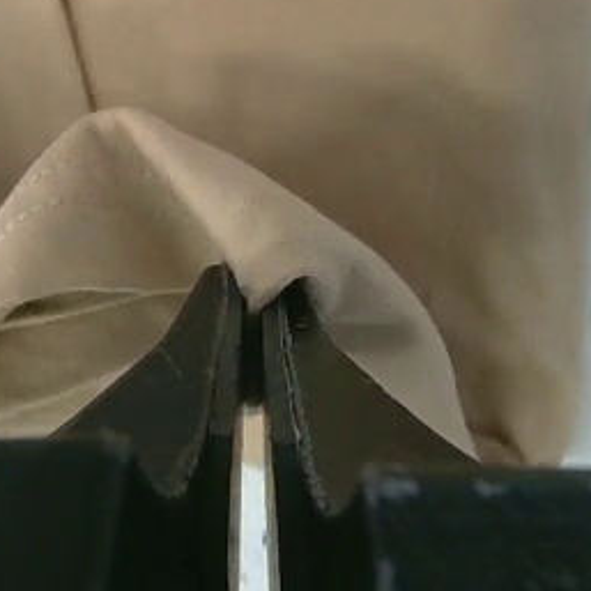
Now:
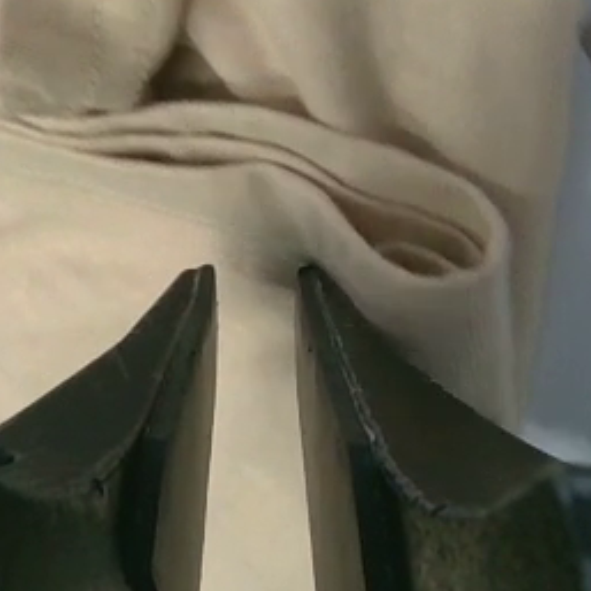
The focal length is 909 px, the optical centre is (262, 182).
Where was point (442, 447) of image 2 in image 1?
on the gripper
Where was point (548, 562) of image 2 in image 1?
on the gripper
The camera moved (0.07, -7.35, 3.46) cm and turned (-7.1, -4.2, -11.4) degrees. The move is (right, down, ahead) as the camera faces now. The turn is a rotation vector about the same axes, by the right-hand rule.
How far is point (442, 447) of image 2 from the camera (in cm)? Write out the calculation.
Match in image 1: it moves with the camera, so can't triangulate
Depth by eye ~ 7.8 cm
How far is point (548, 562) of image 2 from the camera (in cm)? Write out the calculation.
Match in image 1: it moves with the camera, so can't triangulate
Depth by eye ~ 3.1 cm
